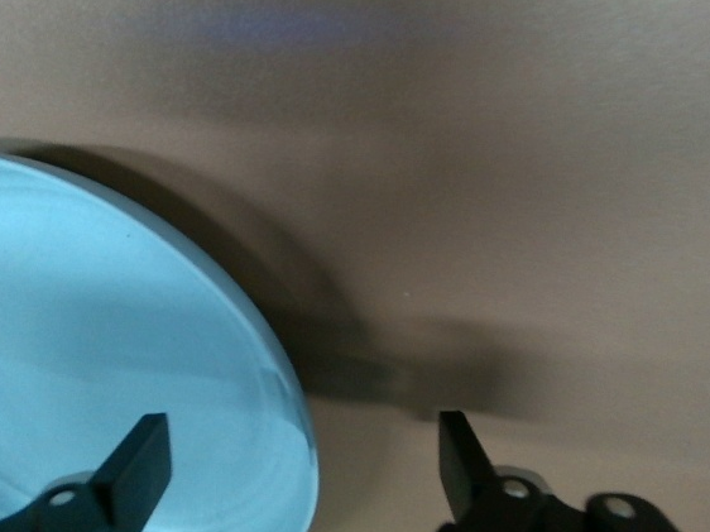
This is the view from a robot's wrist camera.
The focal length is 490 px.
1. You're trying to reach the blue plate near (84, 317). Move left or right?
I'm going with left.
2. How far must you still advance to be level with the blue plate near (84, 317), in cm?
Something like 1.8 centimetres.
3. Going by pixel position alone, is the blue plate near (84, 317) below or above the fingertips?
The blue plate near (84, 317) appears above the fingertips in the frame.
